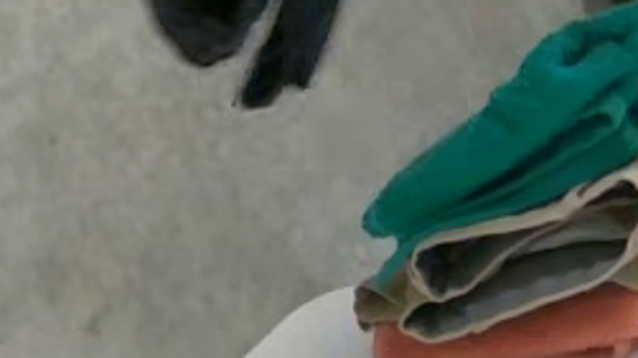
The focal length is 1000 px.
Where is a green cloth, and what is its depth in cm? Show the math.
Location: (568, 123)
Opposite edges: (507, 83), (563, 195)
Apparent size = √((563 - 507)² + (195 - 83)²) = 125 px
Actual size ≈ 7.1 cm
Distance = focal length · actual size / apparent size = 1000 · 7.1 / 125 = 56.8 cm
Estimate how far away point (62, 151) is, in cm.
79.4
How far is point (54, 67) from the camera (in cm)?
80.8
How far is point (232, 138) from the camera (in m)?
0.95
